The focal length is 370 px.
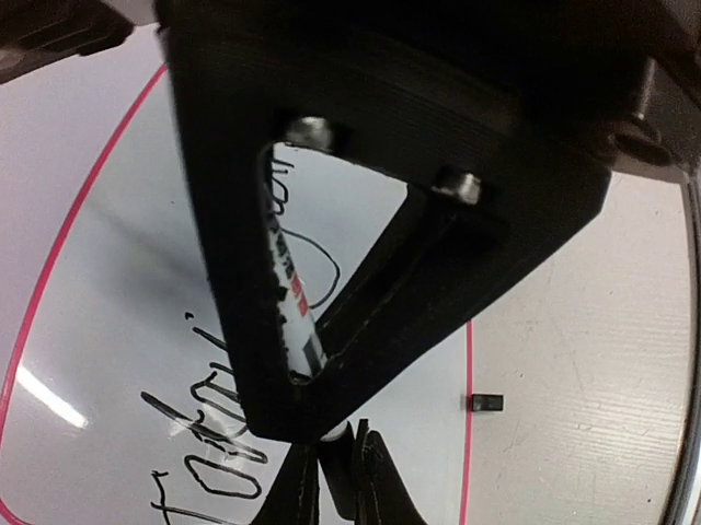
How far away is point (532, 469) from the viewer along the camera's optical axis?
0.23 metres

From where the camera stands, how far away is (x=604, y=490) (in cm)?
19.4

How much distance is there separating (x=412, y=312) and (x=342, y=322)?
1.8cm

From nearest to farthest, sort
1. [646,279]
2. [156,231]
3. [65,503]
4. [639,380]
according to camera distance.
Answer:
[65,503] → [156,231] → [639,380] → [646,279]

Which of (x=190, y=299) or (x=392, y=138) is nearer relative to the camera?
(x=392, y=138)

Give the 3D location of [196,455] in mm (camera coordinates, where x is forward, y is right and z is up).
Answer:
(163, -74, -103)

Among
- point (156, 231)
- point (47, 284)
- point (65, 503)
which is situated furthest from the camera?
point (156, 231)

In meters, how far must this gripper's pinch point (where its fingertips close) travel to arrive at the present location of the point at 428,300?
0.06

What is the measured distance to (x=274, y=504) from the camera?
0.06 m

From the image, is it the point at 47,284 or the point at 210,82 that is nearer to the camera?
the point at 210,82

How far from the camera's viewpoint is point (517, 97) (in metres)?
0.04

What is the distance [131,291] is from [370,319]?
0.17 meters

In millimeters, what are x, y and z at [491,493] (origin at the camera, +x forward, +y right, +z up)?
(234, 117, -186)

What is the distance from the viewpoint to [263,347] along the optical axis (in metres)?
0.06

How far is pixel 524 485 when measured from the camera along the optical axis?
0.744ft

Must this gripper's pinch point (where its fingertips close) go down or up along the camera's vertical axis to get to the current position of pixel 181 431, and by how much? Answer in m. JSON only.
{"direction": "down", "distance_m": 0.038}

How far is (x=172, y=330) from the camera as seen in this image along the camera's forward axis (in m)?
0.18

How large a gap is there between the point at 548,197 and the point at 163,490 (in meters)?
0.20

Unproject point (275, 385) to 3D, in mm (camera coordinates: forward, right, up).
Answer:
(66, -12, -24)

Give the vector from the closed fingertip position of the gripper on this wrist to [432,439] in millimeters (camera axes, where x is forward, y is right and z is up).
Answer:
(136, 62, -74)

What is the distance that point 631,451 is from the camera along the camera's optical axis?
0.20 m

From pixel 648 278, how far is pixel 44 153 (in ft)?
1.58

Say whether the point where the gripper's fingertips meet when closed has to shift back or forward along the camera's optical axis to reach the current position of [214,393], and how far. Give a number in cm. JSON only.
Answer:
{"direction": "forward", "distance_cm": 8.7}

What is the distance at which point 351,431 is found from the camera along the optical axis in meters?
0.09

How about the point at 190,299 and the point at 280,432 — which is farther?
the point at 190,299

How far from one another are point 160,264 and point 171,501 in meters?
0.13

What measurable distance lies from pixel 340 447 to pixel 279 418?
0.02 m
